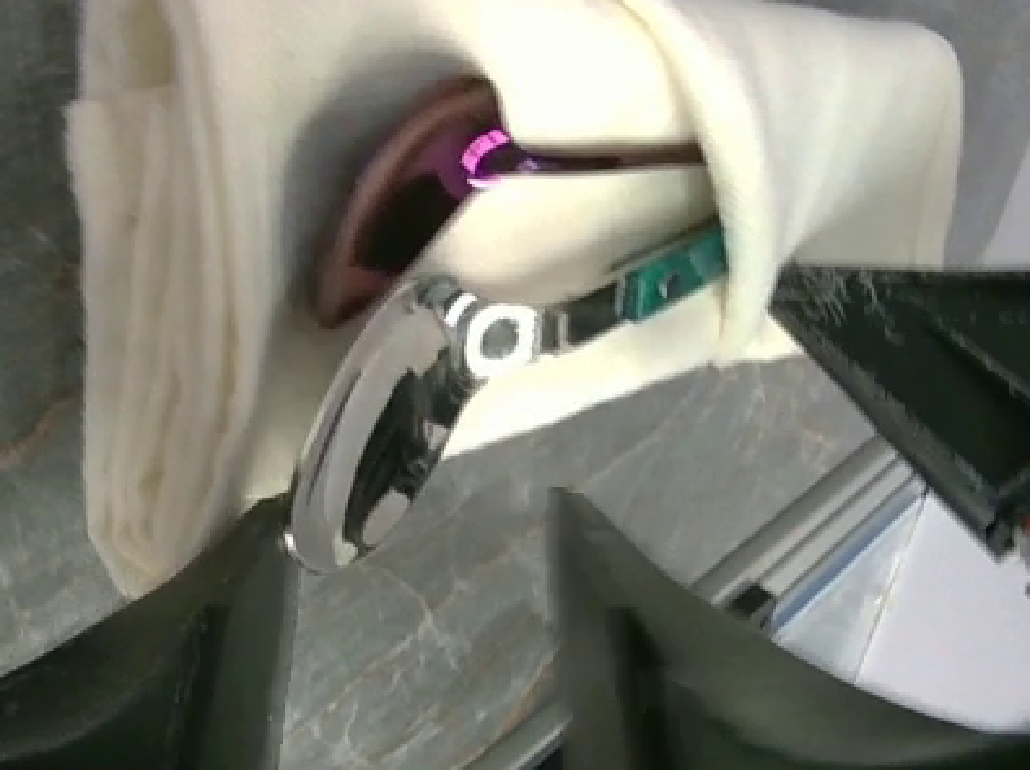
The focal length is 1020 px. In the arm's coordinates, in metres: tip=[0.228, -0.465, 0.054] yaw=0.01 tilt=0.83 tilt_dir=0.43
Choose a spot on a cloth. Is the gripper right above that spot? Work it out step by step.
Cloth: at (252, 47)
Going straight down, the gripper lands at: (385, 499)
Gap right in the image ≈ -0.009 m
Gap up in the image ≈ 0.067 m
Image right, in the arm's axes = (cos(yaw), sin(yaw)) = (cos(0.01), sin(0.01)) = (1.000, 0.010)
Image up, in the arm's axes = (-sin(yaw), cos(yaw)) = (-0.010, 1.000)
Move = gap right × image right + gap up × image up = -0.009 × (1.000, 0.010) + 0.067 × (-0.010, 1.000) = (-0.010, 0.067) m
Target = tip + move = (0.228, -0.465) + (-0.010, 0.067) = (0.218, -0.398) m
Distance to move = √((-0.010)² + 0.067²) = 0.068 m
Lined up (within 0.02 m)? 0.068 ≥ 0.02, so no
